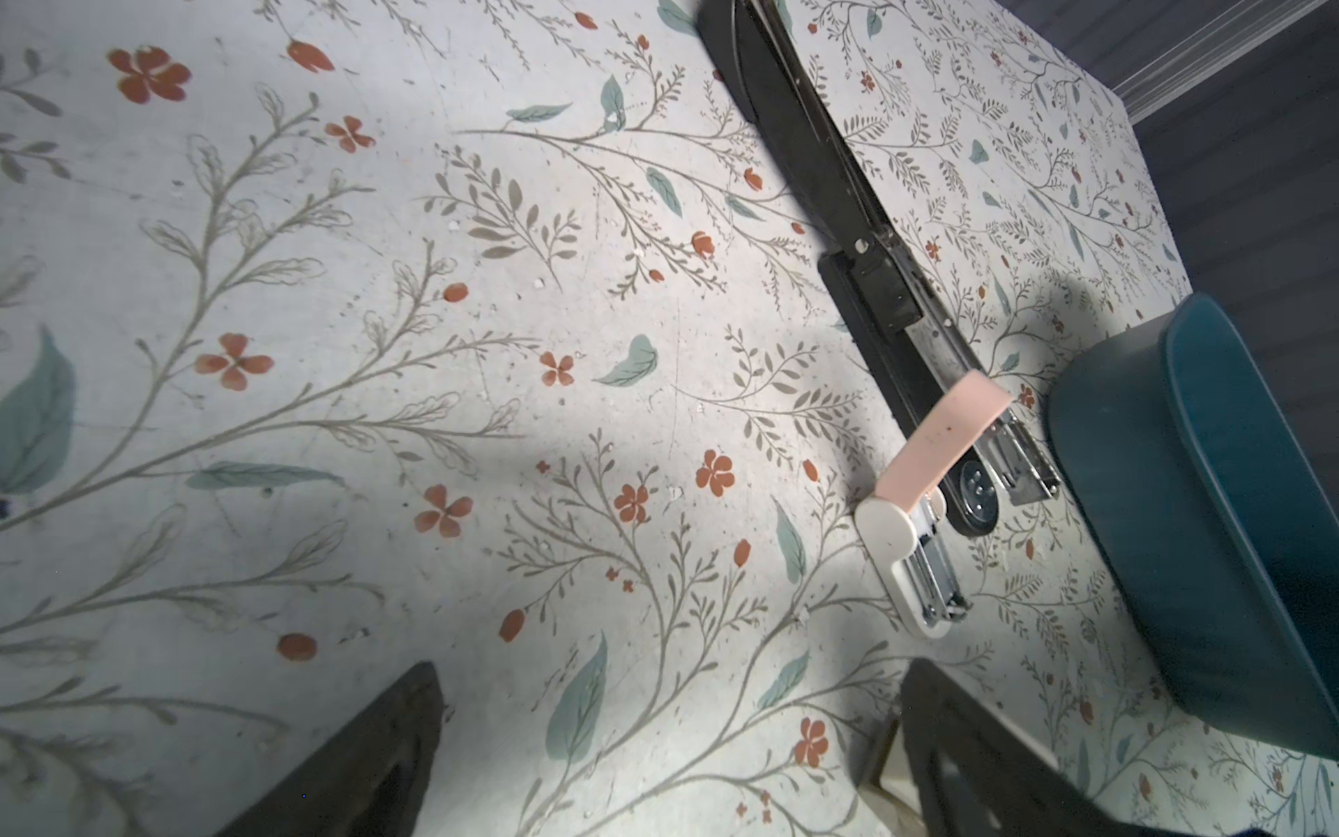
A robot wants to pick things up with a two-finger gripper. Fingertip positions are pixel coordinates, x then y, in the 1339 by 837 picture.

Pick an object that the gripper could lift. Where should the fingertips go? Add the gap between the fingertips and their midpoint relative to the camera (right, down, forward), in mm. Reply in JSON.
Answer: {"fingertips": [[885, 391], [1001, 567]], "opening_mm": 77, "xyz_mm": [101, 22, 173]}

